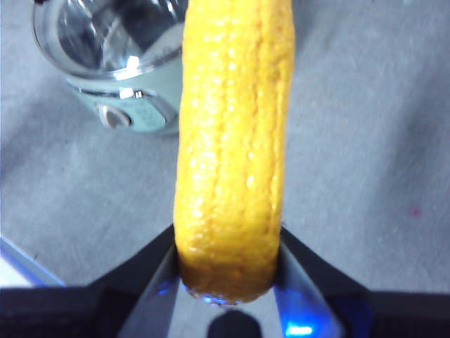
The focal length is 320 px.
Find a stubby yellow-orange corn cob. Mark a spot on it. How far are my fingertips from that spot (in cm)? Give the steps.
Where the fingertips would meet: at (230, 229), depth ≈ 13.4 cm
Stubby yellow-orange corn cob: at (238, 44), depth ≈ 9.4 cm
Forward = object depth − fingertip depth = 9.4 − 13.4 = -4.0 cm
Right of the fingertips ≈ 0.2 cm
Down from the fingertips ≈ -6.3 cm
Straight-line distance = √(forward² + right² + down²) = √((-4.0)² + 0.2² + (-6.3)²) = 7.5 cm
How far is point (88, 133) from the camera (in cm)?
45.6
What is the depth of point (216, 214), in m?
0.094
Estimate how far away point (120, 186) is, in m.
0.414
